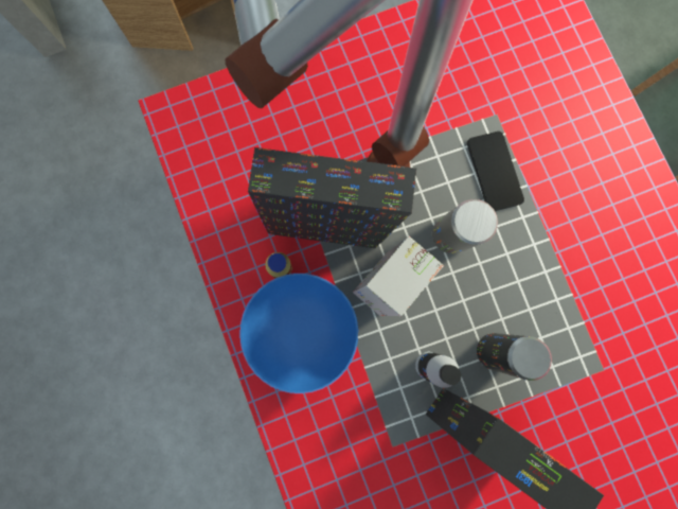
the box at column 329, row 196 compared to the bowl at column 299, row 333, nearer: the box
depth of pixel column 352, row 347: 26.1 inches
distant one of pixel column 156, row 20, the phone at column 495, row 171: pixel column 156, row 20
